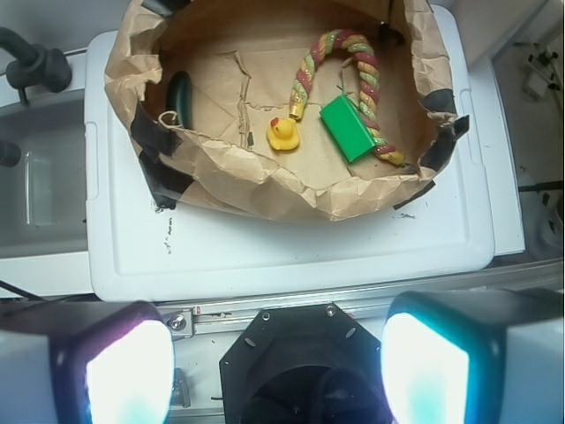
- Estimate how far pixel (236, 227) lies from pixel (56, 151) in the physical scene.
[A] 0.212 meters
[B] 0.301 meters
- A
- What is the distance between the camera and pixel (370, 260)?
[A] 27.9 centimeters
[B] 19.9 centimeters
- A
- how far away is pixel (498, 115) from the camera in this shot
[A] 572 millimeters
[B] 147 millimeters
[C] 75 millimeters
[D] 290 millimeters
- D
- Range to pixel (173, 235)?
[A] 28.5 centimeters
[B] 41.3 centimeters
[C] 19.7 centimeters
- A
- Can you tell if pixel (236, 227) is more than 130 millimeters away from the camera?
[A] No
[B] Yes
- B
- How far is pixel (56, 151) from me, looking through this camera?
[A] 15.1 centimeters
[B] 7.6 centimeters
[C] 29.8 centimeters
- C
